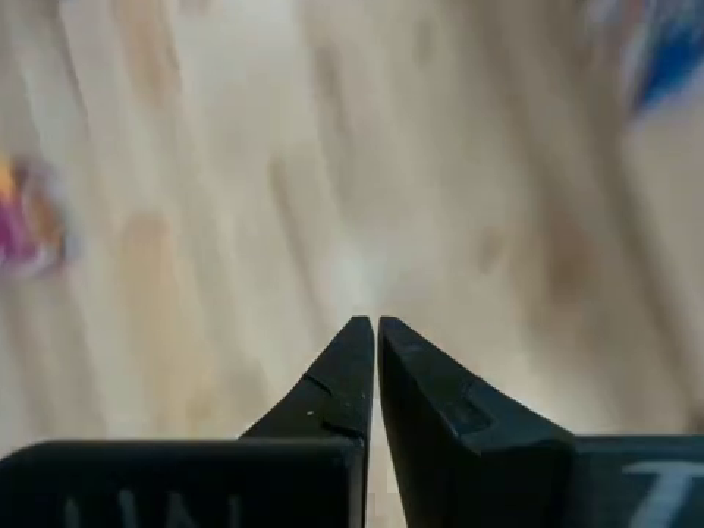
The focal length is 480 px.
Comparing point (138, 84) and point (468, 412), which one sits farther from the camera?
point (138, 84)

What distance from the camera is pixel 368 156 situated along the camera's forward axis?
31.9 centimetres

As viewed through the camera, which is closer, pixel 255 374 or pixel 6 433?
pixel 255 374

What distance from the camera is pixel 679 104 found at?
0.802 feet

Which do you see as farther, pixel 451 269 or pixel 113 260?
pixel 113 260

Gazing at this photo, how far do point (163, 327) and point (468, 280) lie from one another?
0.717ft

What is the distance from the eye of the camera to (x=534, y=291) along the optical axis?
29.9 cm

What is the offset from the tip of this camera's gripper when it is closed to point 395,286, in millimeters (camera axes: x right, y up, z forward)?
(21, 3, 205)

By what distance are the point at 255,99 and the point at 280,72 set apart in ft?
0.08

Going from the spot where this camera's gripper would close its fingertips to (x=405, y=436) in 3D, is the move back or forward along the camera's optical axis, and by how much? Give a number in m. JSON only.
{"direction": "back", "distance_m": 0.029}

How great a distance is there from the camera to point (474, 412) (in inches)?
2.53

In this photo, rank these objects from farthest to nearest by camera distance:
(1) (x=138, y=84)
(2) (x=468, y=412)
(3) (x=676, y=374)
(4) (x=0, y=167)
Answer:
(1) (x=138, y=84), (4) (x=0, y=167), (3) (x=676, y=374), (2) (x=468, y=412)

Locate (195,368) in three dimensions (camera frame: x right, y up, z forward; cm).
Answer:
(-11.3, -7.5, 34.0)

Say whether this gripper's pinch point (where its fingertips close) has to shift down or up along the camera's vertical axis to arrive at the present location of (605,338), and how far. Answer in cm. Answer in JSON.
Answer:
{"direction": "down", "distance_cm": 2.7}

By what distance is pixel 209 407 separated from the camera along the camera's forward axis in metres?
0.34

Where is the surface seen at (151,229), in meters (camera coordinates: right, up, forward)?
(-0.148, 0.026, 0.348)

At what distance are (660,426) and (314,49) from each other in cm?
32.3

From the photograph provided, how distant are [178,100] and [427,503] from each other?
34.5cm

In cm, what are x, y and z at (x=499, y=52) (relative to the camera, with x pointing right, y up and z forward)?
(9.3, 13.5, 30.4)

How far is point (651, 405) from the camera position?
285mm

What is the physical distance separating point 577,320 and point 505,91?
0.15 metres

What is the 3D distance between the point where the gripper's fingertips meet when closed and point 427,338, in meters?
0.21

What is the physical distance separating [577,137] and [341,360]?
27.2 cm

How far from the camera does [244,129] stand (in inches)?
13.22

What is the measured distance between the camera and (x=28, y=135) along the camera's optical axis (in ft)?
1.21

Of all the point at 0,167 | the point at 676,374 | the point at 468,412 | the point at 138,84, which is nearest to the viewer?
the point at 468,412

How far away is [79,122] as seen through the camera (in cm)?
36.1
